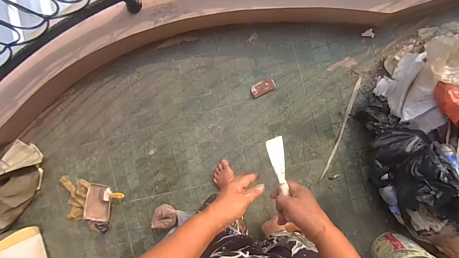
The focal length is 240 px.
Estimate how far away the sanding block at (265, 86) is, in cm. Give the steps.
Opposite edges: (251, 93), (274, 82)
Real size across the line of sight: about 11.9 cm
Apparent size = sqrt((274 - 251)^2 + (93 - 82)^2) = 25 px
Depth = focal length * real size / apparent size = 240 * 11.9 / 25 = 114.2 cm
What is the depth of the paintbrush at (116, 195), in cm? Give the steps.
Opposite edges: (103, 195), (124, 195)
Real size across the line of sight: about 10.7 cm
Apparent size = 124 - 103 = 21 px
Depth = focal length * real size / apparent size = 240 * 10.7 / 21 = 122.3 cm
